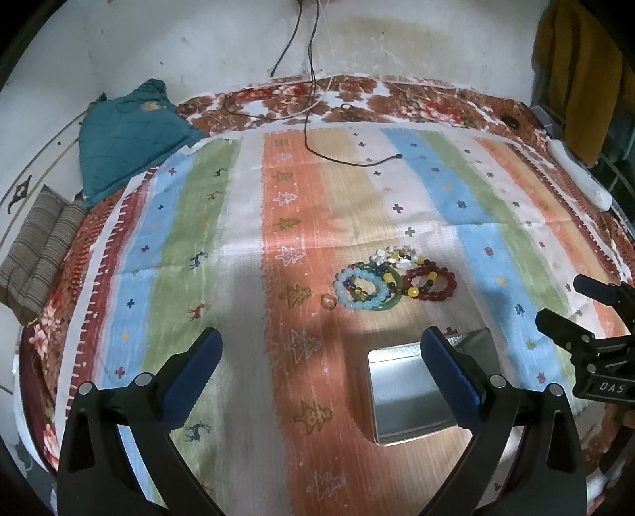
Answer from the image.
Prompt: i need the depth for the point at (424, 405)
Measure in cm.
Response: 22.3 cm

Prompt: How far back from the lens is the point at (303, 390), in cm?
Response: 23.3 cm

Prompt: Length of the straight line joining the point at (424, 69) and the point at (312, 54), in cm?
Response: 46.0 cm

Prompt: How far are the point at (311, 269) and the point at (179, 254) from each other, in cm?
Response: 21.7 cm

Prompt: What's the as-the-crow-flies distance from the point at (424, 405) to the point at (303, 390), in cm?
Response: 13.9 cm

